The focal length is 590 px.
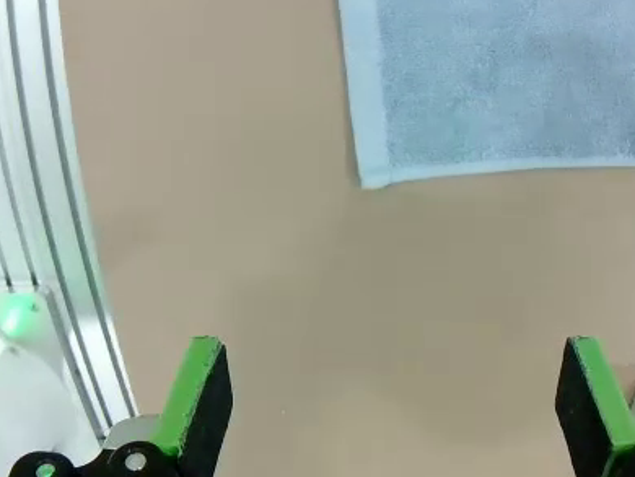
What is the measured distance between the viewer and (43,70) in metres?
0.429

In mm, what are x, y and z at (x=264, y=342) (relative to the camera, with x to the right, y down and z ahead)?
(-34, 67, 375)

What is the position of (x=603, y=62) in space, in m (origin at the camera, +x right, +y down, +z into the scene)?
(0.160, -0.098, 0.294)

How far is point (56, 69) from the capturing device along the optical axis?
0.430 m

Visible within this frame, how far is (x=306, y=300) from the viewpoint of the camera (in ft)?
1.184

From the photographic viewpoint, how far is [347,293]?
1.180 ft

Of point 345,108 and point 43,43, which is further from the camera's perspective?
point 43,43

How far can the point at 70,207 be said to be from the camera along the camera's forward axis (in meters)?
0.482

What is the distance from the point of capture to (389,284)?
0.357 m

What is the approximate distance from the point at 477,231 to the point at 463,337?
78 mm

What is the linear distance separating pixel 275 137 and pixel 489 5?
134mm

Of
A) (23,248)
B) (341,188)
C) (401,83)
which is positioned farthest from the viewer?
(23,248)

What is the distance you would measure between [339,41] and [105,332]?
1.242 ft

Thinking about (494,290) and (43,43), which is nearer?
(494,290)

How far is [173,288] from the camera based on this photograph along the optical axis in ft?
1.172

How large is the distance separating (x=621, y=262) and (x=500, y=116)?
13.8 cm

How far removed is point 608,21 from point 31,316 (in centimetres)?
53.1

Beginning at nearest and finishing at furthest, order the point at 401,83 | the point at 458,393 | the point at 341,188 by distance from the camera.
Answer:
1. the point at 401,83
2. the point at 341,188
3. the point at 458,393

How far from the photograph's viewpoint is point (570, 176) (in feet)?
1.070

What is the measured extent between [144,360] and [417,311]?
184 millimetres

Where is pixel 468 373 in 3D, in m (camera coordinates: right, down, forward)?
(0.102, 0.094, 0.391)

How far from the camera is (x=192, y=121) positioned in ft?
1.017

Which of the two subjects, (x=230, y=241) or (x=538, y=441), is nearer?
(x=230, y=241)
